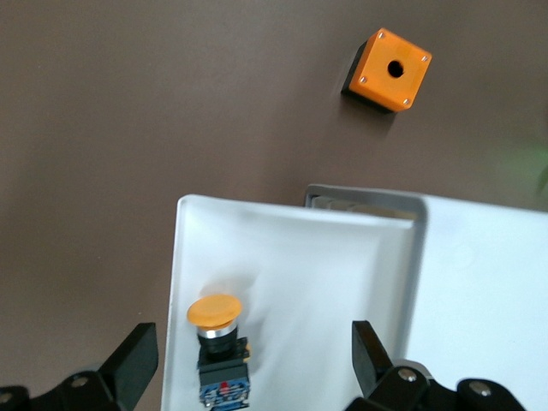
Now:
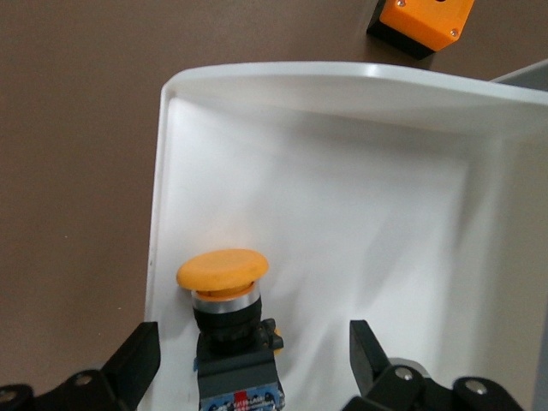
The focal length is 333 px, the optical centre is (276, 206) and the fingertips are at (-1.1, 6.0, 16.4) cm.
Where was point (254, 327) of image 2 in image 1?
[232, 344]
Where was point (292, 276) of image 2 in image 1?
[260, 310]
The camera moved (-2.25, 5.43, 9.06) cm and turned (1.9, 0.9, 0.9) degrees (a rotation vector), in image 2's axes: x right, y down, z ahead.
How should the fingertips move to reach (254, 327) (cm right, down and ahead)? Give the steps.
Same point in image 1: (232, 344)
Lens distortion: small
With the camera's turn undone = (232, 344) rotated by (-1.9, -0.9, -0.9) degrees = (228, 358)
Parallax in y = 358 - 327 = 31 px
Pixels from centre = 358 - 206 = 152 px
Depth = (focal length * move down - pixels from centre * move ahead) / parallax = (333 * 5.43 - 152 * 9.06) / 31 = (1808.19 - 1377.12) / 31 = 431.07 / 31 = 13.9 cm
Right of the camera = (x - centre x) * depth / focal length = (254 - 276) * 13.9 / 333 = -0.9 cm
Down from the camera = (y - centre y) * depth / focal length = (327 - 206) * 13.9 / 333 = 5.1 cm
From the fingertips = (right, down, depth) - fingertips = (-0.9, 5.1, 13.9) - (-1.1, 6.0, 16.4) = (0.2, -0.9, -2.5) cm
Would the fingertips close on that exact spot? maybe
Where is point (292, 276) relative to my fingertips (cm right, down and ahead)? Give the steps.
Same point in image 1: (260, 310)
Lens distortion: small
With the camera's turn undone = (260, 310) rotated by (-1.9, -0.9, -0.9) degrees = (256, 323)
Parallax in y = 323 - 276 = 47 px
Pixels from centre = 323 - 206 = 117 px
Depth = (focal length * move down - pixels from centre * move ahead) / parallax = (333 * 5.43 - 117 * 9.06) / 47 = (1808.19 - 1060.02) / 47 = 748.17 / 47 = 15.9 cm
Right of the camera = (x - centre x) * depth / focal length = (292 - 276) * 15.9 / 333 = 0.8 cm
Down from the camera = (y - centre y) * depth / focal length = (276 - 206) * 15.9 / 333 = 3.3 cm
From the fingertips = (right, down, depth) - fingertips = (0.8, 3.3, 15.9) - (-1.1, 6.0, 16.4) = (1.9, -2.7, -0.5) cm
Would the fingertips close on that exact spot? no
